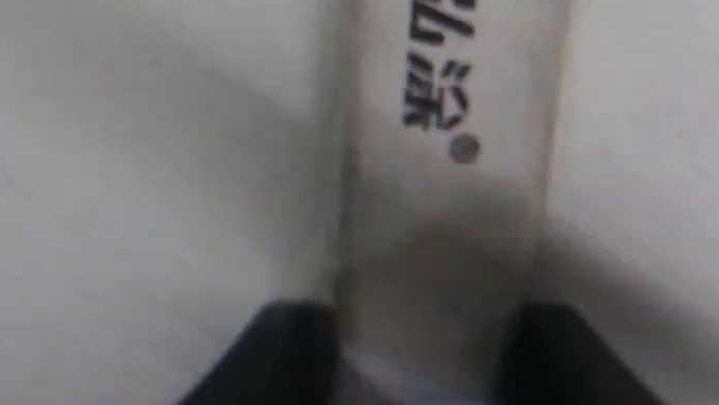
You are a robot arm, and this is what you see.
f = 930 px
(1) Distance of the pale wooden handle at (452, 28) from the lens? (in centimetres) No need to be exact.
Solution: approx. 10 centimetres
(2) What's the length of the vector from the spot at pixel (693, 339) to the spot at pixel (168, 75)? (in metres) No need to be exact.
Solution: approx. 0.07 metres
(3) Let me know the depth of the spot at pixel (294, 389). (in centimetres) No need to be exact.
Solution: approx. 10 centimetres
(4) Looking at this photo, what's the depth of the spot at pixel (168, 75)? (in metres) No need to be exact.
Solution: approx. 0.11 metres
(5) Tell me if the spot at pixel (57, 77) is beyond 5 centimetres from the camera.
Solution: yes
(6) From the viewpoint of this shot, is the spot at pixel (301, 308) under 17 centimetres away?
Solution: yes
